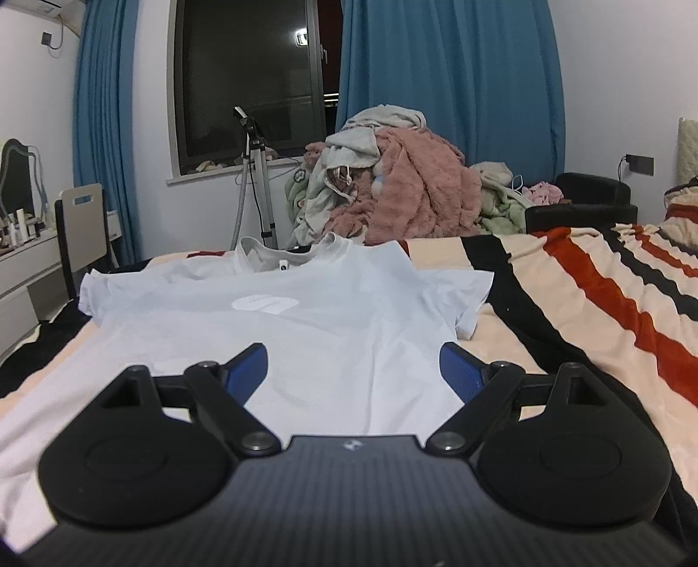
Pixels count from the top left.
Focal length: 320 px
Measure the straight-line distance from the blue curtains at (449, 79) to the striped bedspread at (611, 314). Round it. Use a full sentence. The actual distance between the blue curtains at (449, 79) and the striped bedspread at (611, 314) is close to 1.6 m.
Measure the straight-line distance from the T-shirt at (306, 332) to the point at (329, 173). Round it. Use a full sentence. The actual distance between the T-shirt at (306, 332) and the point at (329, 173) is close to 1.0 m.
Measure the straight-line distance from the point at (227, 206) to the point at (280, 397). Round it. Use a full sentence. The actual distance between the point at (227, 206) and the point at (280, 397) is close to 1.6 m.
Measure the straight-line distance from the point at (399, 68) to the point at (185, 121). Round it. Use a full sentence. The actual distance between the point at (399, 68) and the point at (185, 121) is close to 1.3 m.
